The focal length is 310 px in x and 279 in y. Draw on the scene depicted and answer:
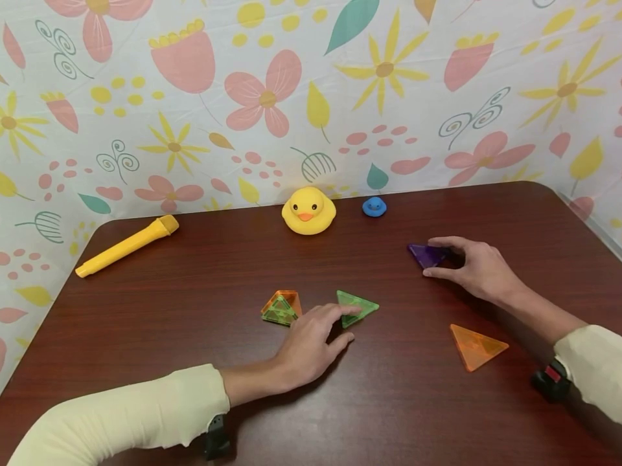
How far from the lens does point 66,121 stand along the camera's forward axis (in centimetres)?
48.6

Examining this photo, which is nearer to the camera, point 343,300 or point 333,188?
point 343,300

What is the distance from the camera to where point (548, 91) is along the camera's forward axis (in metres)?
0.53

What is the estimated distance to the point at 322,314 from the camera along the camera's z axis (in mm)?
434

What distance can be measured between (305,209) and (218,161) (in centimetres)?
19.6

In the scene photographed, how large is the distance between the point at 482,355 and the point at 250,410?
0.33 metres

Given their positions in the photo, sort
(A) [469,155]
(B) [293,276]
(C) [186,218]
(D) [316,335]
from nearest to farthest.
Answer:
(D) [316,335] → (B) [293,276] → (A) [469,155] → (C) [186,218]

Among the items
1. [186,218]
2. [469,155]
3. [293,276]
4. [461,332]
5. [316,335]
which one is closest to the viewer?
[316,335]

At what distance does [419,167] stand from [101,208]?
708mm

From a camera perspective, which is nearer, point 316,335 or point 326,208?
point 316,335

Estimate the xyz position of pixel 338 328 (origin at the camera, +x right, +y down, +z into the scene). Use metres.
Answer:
(0.041, 0.164, 0.490)

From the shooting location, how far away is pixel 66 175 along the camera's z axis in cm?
58.2

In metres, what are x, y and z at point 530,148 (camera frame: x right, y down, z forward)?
(0.394, -0.171, 0.630)

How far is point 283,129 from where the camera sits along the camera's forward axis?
0.53 meters

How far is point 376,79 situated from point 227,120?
236 millimetres

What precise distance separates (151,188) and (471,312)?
639mm

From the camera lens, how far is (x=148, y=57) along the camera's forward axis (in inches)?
15.71

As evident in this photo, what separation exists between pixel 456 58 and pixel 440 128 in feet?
0.40

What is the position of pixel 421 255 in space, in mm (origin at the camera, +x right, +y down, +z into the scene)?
(192, 44, 582)

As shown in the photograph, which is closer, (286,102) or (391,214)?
(286,102)

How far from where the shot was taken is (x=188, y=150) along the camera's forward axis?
1.770 feet

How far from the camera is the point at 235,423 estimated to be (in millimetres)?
413

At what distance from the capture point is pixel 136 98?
44.6 centimetres
